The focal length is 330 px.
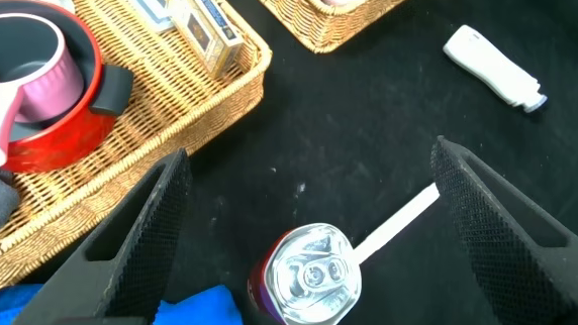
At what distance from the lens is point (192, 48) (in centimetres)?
35.8

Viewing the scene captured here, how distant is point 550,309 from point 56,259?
33.8 centimetres

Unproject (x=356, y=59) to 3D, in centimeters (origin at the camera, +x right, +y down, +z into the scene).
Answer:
(8.7, -13.4, 42.4)

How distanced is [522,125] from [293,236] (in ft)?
1.33

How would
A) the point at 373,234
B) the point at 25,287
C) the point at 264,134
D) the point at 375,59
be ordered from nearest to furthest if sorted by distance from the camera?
the point at 25,287 < the point at 373,234 < the point at 264,134 < the point at 375,59

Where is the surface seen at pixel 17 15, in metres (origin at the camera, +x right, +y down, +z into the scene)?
(-0.239, -0.130, 0.282)

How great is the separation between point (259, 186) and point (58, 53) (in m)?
0.21

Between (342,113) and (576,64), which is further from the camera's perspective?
(576,64)

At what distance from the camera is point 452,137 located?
404 mm

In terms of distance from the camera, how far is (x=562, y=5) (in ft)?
1.75

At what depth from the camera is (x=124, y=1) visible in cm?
38.0

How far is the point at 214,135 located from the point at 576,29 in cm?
58.6

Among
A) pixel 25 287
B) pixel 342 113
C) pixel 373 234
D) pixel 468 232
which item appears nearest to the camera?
pixel 468 232

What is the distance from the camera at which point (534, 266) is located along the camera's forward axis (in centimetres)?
7.3

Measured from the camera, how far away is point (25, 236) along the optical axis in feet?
0.73

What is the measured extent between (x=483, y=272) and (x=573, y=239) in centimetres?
2.4

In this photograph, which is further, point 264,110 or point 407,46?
point 407,46

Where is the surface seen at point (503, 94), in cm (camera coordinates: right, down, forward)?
(27.5, -8.7, 42.0)

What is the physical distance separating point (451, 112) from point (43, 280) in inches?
18.54

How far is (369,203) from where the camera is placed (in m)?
0.35

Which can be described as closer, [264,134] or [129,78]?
[129,78]

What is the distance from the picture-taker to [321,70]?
0.41 meters

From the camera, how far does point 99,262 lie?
0.07 metres
